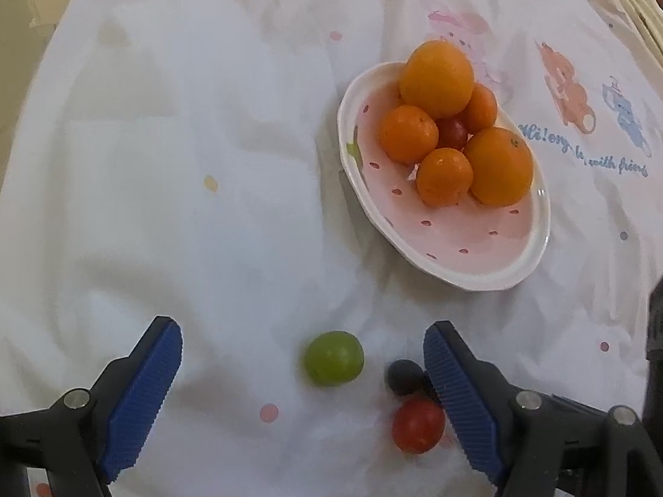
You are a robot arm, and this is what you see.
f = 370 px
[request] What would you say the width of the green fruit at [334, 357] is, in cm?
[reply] 3.2 cm
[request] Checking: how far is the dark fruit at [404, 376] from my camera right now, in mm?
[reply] 205 mm
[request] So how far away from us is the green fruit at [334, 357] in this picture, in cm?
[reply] 18.7 cm
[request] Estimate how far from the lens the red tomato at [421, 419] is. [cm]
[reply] 18.4 cm
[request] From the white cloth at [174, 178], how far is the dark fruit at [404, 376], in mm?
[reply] 177 mm
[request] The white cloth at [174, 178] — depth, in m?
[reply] 0.194 m
